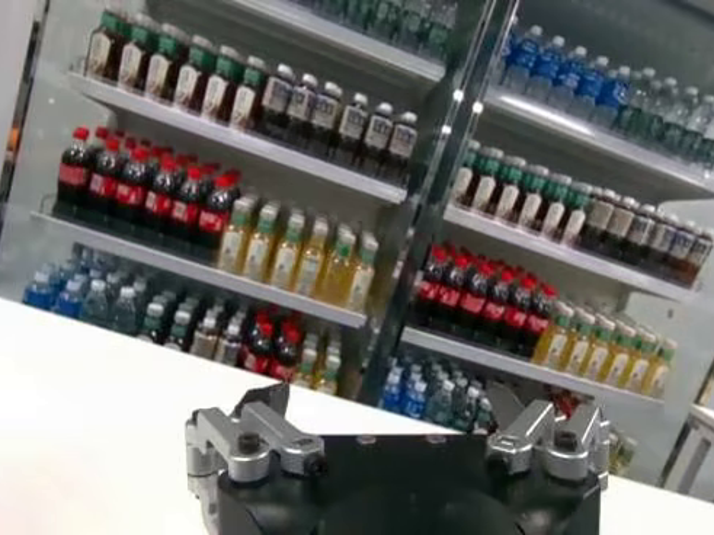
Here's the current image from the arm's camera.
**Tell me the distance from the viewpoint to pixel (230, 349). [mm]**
Maybe 1305 millimeters.

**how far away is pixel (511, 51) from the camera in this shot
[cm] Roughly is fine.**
Looks like 133 centimeters.

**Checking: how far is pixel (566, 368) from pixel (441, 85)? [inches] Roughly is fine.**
I'd say 35 inches.

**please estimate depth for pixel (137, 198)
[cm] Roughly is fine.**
Approximately 124 centimeters.

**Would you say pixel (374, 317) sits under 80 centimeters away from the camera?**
no

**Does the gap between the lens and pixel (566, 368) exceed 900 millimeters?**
yes

